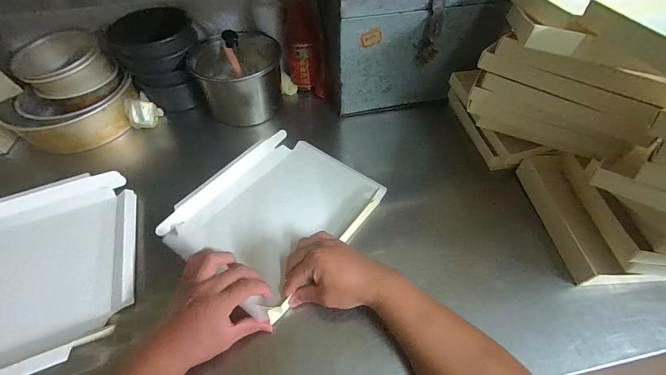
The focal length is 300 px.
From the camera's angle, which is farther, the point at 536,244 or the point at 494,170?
the point at 494,170

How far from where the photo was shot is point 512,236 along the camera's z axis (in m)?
0.511

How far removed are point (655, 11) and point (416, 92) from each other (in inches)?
14.87

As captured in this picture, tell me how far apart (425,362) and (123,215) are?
513 millimetres

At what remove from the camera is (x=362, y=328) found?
0.414m

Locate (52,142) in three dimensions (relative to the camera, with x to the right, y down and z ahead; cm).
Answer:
(-54.8, -8.9, 58.8)

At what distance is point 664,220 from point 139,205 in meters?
0.768

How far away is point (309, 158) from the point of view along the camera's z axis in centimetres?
60.7

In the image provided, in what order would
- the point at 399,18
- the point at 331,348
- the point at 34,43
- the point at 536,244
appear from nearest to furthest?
the point at 331,348 < the point at 536,244 < the point at 399,18 < the point at 34,43

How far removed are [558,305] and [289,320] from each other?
0.383 m

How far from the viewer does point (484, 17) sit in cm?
56.9

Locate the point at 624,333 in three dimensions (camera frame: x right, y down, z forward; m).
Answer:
(0.400, 0.200, 0.412)

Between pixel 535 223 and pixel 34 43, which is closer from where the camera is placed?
pixel 535 223

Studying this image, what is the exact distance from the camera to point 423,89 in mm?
676

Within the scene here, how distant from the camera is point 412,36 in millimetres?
569

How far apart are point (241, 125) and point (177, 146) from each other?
0.152m

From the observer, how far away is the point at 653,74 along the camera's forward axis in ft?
1.005

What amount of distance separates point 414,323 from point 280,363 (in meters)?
0.187

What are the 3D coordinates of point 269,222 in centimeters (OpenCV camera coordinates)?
(-11.2, 6.1, 52.7)

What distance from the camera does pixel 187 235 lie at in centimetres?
50.0

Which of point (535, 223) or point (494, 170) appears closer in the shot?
point (535, 223)

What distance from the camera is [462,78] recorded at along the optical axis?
0.599 metres

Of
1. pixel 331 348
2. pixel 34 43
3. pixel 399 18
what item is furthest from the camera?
pixel 34 43
